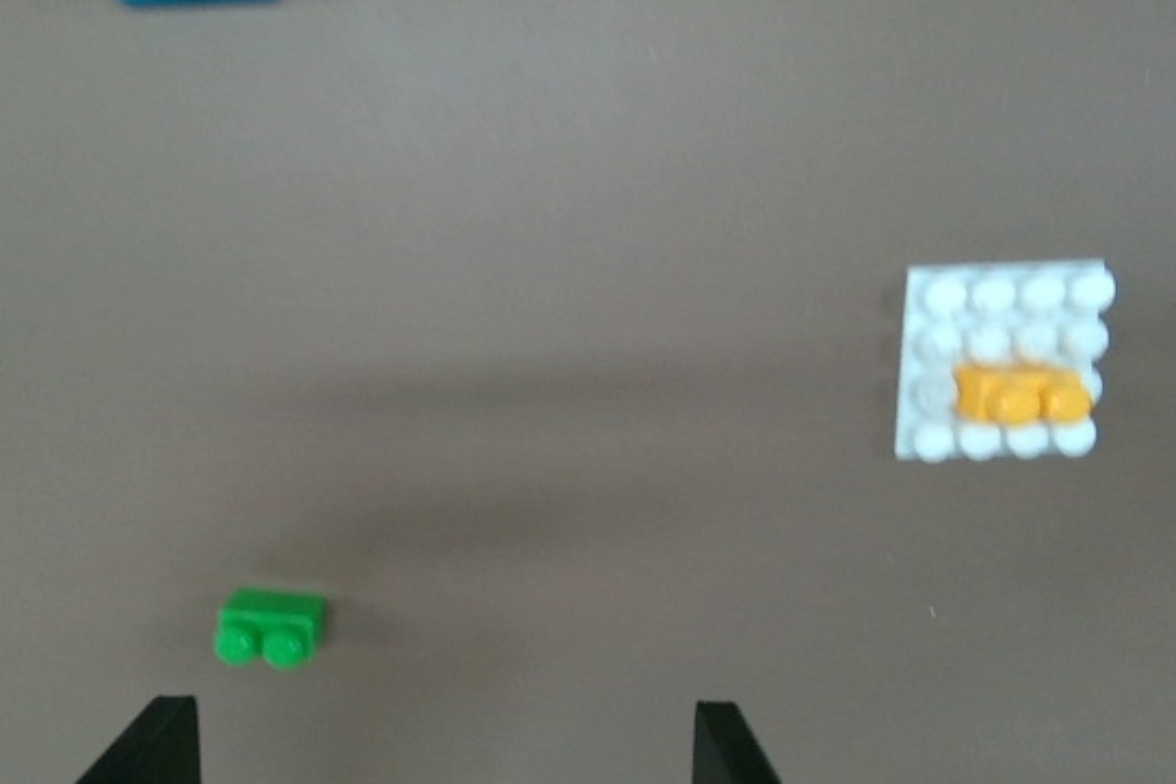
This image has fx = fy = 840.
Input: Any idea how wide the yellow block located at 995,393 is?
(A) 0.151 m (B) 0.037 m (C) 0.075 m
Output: (B)
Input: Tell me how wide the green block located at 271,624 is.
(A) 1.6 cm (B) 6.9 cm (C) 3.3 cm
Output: (B)
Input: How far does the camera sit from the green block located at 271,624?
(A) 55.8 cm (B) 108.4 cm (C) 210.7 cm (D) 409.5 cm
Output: (A)
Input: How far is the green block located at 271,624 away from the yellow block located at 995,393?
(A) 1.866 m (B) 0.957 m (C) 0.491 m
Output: (C)
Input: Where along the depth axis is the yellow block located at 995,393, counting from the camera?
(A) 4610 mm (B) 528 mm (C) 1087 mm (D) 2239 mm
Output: (B)
